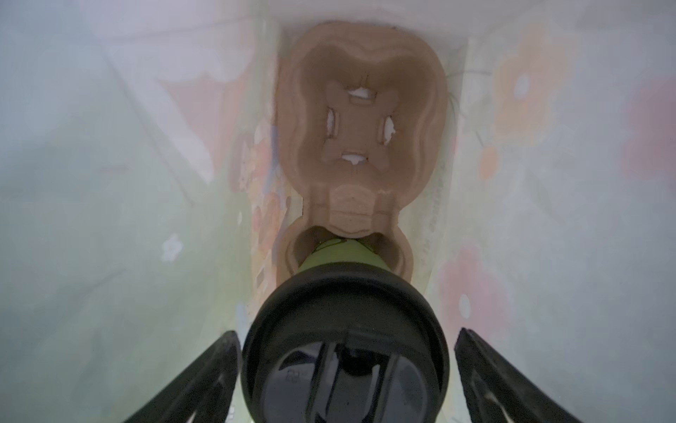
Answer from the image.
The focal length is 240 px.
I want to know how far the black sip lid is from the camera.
~8.2 cm
